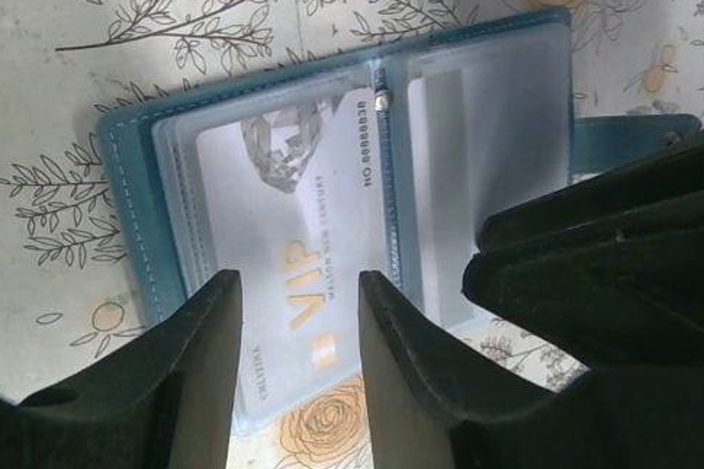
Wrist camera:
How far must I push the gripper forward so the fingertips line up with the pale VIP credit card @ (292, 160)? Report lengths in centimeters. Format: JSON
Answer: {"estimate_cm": 3.0}
